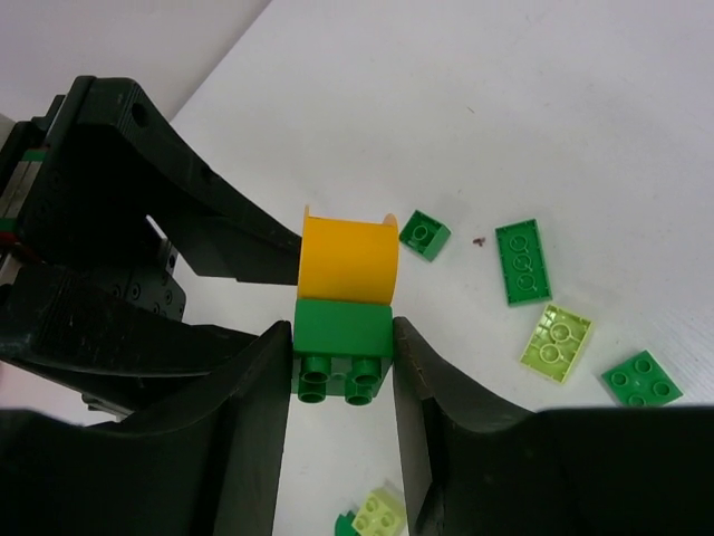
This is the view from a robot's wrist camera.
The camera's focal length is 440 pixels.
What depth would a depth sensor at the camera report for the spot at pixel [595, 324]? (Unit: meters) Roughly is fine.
0.31

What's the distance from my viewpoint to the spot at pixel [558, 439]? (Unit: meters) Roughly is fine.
0.03

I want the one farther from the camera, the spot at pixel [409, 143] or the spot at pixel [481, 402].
spot at pixel [409, 143]

